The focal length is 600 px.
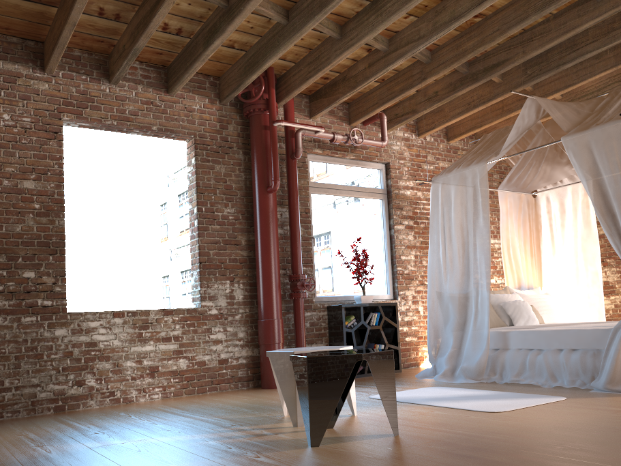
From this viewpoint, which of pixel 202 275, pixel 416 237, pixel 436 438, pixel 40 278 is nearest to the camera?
pixel 436 438

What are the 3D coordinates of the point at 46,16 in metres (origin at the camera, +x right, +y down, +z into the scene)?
(-2.26, -1.84, 5.34)

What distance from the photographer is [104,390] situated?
18.2ft

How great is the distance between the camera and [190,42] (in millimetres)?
5876

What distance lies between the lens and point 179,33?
5.77 meters

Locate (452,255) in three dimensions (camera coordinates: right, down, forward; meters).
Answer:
(1.45, 0.23, 6.09)

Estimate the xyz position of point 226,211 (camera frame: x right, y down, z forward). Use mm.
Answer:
(-899, -223, 6516)

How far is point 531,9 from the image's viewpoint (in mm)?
5443

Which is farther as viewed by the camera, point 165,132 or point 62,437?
point 165,132

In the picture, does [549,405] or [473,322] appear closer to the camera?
[549,405]

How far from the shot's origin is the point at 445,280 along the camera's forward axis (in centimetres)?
611

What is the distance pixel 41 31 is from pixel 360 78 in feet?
10.1

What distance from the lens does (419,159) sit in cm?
825

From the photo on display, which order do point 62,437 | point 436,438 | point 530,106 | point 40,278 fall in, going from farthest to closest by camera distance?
point 530,106 > point 40,278 > point 62,437 > point 436,438

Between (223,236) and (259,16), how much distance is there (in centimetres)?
222

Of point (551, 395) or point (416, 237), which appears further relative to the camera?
point (416, 237)

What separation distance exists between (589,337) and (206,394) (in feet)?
12.0

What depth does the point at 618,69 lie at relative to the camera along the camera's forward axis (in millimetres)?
7158

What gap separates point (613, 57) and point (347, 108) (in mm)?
3050

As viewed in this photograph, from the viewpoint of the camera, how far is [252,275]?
657cm

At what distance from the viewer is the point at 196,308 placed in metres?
6.16

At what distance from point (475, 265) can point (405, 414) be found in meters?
2.25

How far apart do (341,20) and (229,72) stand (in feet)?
4.62
